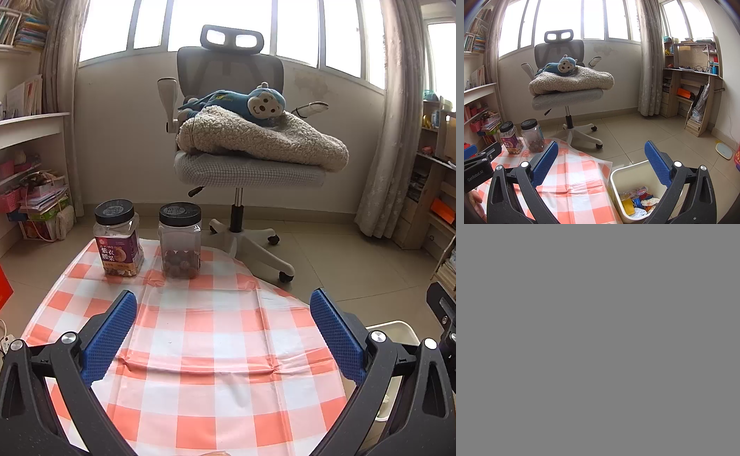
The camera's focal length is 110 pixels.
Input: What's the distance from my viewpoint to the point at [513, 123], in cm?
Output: 113.5
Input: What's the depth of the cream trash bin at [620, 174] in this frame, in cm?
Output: 36.4
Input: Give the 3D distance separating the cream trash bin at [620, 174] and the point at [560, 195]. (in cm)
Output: 24.1
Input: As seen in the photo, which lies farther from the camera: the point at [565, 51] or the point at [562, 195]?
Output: point at [565, 51]
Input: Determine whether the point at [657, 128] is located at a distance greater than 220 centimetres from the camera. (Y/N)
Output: N
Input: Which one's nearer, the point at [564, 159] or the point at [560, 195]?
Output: point at [560, 195]
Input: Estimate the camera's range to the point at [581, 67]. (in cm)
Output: 66.7
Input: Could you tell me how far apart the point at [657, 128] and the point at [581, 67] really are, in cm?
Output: 105.4
